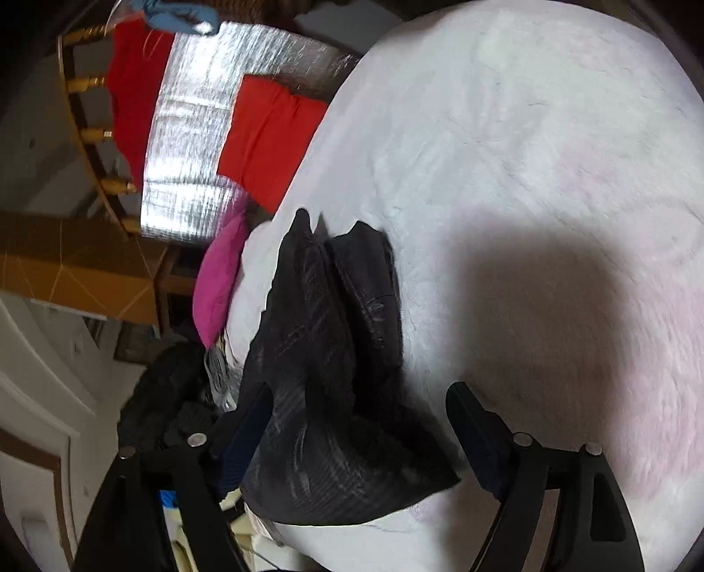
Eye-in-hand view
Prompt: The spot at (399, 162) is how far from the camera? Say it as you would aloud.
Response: nineteen centimetres

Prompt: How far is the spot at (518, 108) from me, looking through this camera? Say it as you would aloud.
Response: ten centimetres

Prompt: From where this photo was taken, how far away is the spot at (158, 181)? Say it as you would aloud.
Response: seventy-six centimetres

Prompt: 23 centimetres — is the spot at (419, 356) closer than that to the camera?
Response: yes

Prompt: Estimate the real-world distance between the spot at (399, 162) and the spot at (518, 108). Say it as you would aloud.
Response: eleven centimetres

